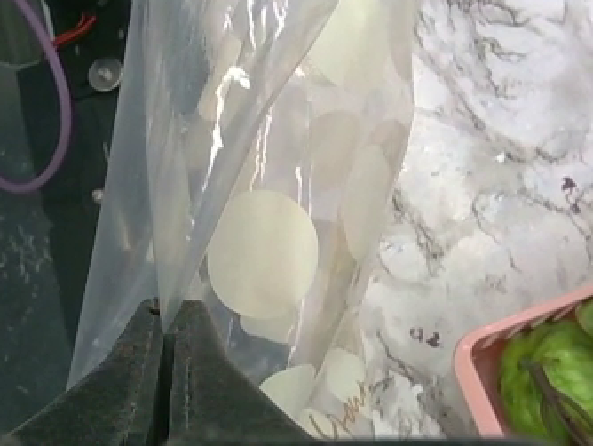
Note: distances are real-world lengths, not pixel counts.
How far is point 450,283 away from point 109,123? My estimate is 28.4 centimeters.
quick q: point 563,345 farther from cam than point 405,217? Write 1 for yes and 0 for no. 0
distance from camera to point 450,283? It's about 48.0 centimeters away.
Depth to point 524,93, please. 50.4 centimeters or so.
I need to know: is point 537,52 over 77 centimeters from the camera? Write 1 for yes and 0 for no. 0
